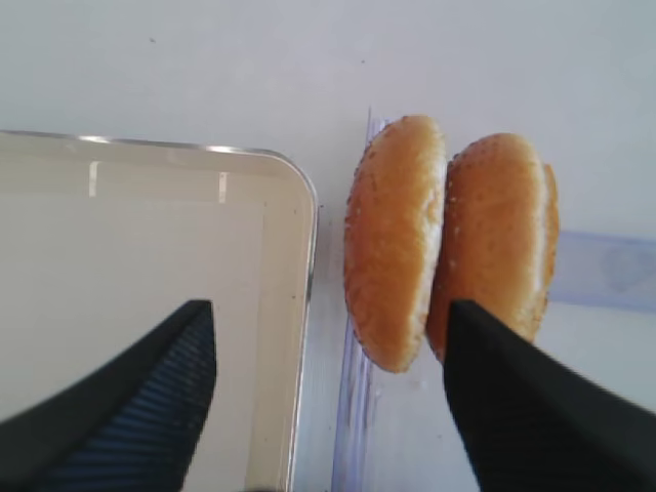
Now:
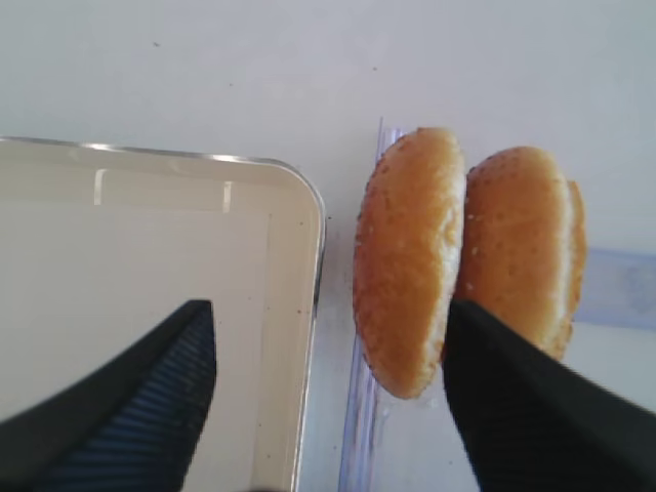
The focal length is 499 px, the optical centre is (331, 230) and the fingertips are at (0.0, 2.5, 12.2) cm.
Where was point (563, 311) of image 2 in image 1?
[538, 284]
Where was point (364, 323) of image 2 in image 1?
[354, 300]
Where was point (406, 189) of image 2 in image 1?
[391, 171]
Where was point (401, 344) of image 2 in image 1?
[388, 318]
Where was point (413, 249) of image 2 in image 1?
[398, 227]
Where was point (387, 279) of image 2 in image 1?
[374, 256]
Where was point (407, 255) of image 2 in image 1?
[392, 233]
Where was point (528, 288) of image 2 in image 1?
[506, 263]
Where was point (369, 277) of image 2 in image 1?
[358, 256]
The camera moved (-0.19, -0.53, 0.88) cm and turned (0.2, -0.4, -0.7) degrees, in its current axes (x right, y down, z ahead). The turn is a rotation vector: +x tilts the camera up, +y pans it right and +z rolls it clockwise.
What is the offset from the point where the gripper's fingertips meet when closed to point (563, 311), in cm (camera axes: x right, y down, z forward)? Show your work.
In image 1: (538, 284)
Lens distortion: small
With the camera's turn undone = (538, 284) rotated by (-0.2, 0.4, 0.7) degrees = (541, 288)
Parallax in y = 288 - 311 = -23 px
Pixels from centre = 288 - 230 = 58 px
Depth = (focal length * move down - pixels from centre * move ahead) / parallax = (499 * (-0.53) - 58 * 0.88) / (-23) = (-264.47 - 51.04) / (-23) = -315.51 / (-23) = 13.7 cm
Right of the camera = (x - centre x) * depth / focal length = (563 - 331) * 13.7 / 499 = 6.4 cm
Down from the camera = (y - centre y) * depth / focal length = (311 - 230) * 13.7 / 499 = 2.2 cm
Offset = (right, down, depth) - fingertips = (6.4, 2.2, 13.7) - (0.0, 2.5, 12.2) = (6.4, -0.3, 1.5) cm
Between the fingers? no
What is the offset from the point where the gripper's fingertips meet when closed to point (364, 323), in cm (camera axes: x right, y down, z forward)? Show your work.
In image 1: (354, 300)
Lens distortion: small
With the camera's turn undone = (354, 300) rotated by (-0.2, 0.4, 0.7) degrees = (357, 302)
Parallax in y = 302 - 323 = -21 px
Pixels from centre = 302 - 230 = 72 px
Depth = (focal length * move down - pixels from centre * move ahead) / parallax = (499 * (-0.53) - 72 * 0.88) / (-21) = (-264.47 - 63.36) / (-21) = -327.83 / (-21) = 15.6 cm
Right of the camera = (x - centre x) * depth / focal length = (364 - 331) * 15.6 / 499 = 1.0 cm
Down from the camera = (y - centre y) * depth / focal length = (323 - 230) * 15.6 / 499 = 2.9 cm
Offset = (right, down, depth) - fingertips = (1.0, 2.9, 15.6) - (0.0, 2.5, 12.2) = (1.0, 0.4, 3.4) cm
Between the fingers? no
